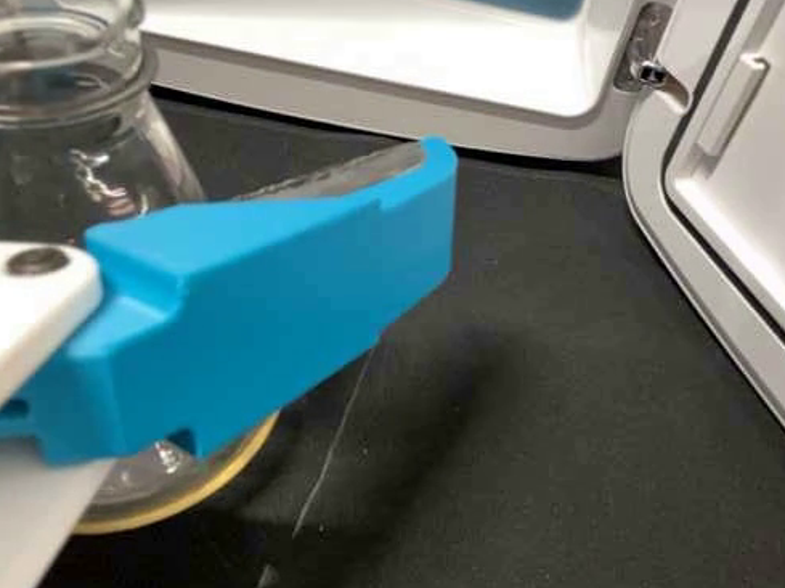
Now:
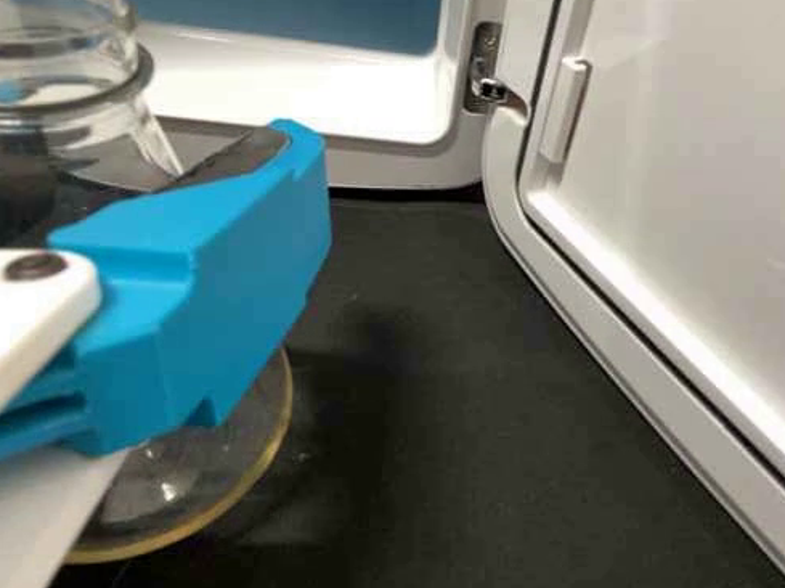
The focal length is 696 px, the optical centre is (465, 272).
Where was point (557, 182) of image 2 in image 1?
[708, 173]
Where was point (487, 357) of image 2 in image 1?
[618, 332]
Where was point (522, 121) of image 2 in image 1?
[680, 109]
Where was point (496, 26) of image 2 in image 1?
[665, 8]
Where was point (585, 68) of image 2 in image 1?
[763, 66]
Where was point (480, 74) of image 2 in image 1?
[640, 55]
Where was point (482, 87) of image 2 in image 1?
[641, 70]
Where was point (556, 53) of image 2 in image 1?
[735, 49]
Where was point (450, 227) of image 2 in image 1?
[582, 200]
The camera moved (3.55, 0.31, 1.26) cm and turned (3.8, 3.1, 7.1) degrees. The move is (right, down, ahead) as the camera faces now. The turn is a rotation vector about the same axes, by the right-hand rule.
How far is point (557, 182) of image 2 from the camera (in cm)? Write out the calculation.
Match in image 1: (708, 173)
Lens distortion: small
Without the rotation = (708, 173) rotated by (-3.8, -3.1, -7.1) degrees = (654, 195)
Parallax in x = 654 − 557 = 97 px
Pixels from centre = 654 − 465 = 189 px
Depth = (focal length × move right − pixels from centre × move ahead) ÷ parallax = (696 × 3.55 − 189 × 1.26) ÷ 97 = (2470.8 − 238.14) ÷ 97 = 2232.66 ÷ 97 = 23.0 cm
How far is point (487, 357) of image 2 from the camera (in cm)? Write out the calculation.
Match in image 1: (618, 332)
Lens distortion: small
Without the rotation = (618, 332) rotated by (-3.8, -3.1, -7.1) degrees = (589, 361)
Parallax in x = 589 − 487 = 102 px
Pixels from centre = 589 − 465 = 124 px
Depth = (focal length × move right − pixels from centre × move ahead) ÷ parallax = (696 × 3.55 − 124 × 1.26) ÷ 102 = (2470.8 − 156.24) ÷ 102 = 2314.56 ÷ 102 = 22.7 cm
